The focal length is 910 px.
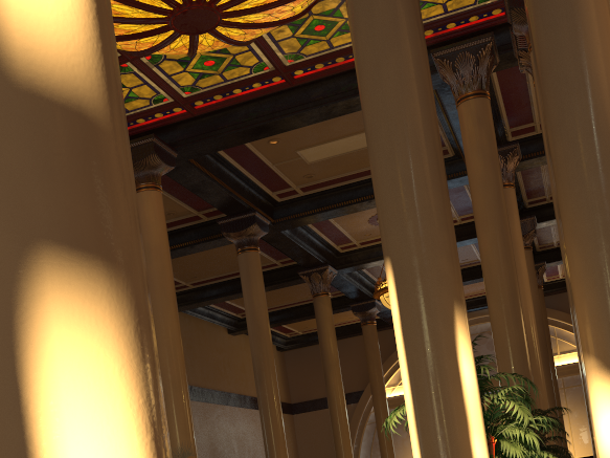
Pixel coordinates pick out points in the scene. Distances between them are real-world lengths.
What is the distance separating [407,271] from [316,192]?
1076cm

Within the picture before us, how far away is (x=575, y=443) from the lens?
24.3 meters

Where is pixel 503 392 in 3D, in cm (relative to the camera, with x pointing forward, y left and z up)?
(458, -102, -81)

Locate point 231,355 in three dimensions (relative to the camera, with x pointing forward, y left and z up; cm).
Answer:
(2323, 186, -317)

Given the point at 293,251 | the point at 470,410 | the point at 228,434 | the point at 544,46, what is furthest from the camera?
the point at 228,434

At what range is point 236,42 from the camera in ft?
30.4

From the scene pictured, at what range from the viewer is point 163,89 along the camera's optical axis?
35.4ft

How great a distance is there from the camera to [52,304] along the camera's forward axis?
3.01 ft

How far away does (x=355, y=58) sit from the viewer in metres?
4.72

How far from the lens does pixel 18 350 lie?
0.88m

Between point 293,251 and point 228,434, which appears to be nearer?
point 293,251

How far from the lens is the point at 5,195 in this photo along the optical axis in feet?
3.06

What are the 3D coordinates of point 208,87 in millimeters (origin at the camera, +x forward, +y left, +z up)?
(11038, 1130, 1548)

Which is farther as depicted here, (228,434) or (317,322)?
(228,434)

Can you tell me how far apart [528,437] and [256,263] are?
9.78 meters

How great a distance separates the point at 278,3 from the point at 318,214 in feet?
22.0

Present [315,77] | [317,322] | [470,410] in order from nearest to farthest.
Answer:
[470,410], [315,77], [317,322]

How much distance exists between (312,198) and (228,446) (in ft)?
28.8

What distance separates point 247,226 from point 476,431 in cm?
1052

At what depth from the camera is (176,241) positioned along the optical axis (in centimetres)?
1573

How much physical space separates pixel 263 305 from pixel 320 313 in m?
4.04

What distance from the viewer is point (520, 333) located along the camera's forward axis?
9598 millimetres

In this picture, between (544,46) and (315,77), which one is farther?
(315,77)
